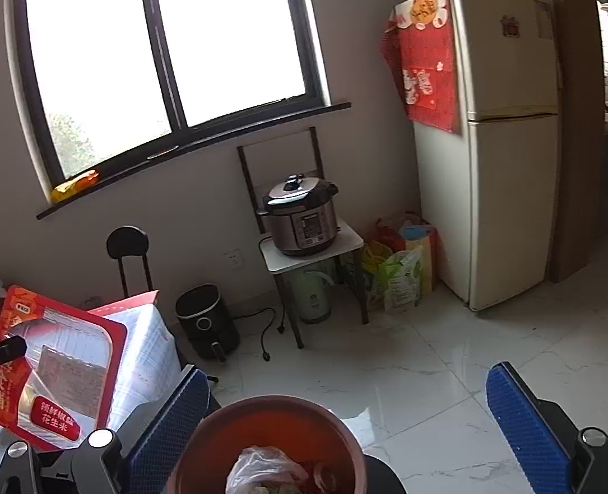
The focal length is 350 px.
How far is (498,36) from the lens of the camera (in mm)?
880

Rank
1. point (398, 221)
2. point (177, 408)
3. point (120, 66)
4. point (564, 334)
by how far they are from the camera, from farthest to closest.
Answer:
point (398, 221) > point (120, 66) > point (564, 334) > point (177, 408)

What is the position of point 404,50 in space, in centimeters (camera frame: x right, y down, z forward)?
(40.8, -86.1, 127.0)

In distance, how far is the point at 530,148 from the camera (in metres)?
1.090

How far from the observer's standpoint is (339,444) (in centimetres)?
38.9

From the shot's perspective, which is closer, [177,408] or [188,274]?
[177,408]

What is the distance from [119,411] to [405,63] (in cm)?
154.4

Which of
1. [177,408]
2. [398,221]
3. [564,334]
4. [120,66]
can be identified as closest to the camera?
[177,408]

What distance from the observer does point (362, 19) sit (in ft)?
4.369

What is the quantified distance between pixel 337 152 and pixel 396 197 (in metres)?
0.407

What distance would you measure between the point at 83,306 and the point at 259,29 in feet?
5.359

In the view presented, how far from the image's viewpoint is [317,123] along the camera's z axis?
5.000 feet

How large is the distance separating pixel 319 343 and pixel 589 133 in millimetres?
1601

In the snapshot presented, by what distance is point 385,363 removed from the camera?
1.326 metres

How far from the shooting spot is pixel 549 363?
1.053m

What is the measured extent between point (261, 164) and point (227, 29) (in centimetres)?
69.9

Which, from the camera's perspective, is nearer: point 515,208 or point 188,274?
point 515,208

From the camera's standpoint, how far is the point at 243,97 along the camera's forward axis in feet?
5.078

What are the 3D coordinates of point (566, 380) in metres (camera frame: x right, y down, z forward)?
(0.988, 0.501, 0.954)

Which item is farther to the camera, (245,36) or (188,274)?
(188,274)

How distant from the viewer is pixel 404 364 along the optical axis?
1.294 metres

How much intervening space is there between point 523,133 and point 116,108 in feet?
5.790

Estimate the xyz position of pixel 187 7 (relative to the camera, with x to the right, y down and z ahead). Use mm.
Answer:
(-582, -1125, 1269)
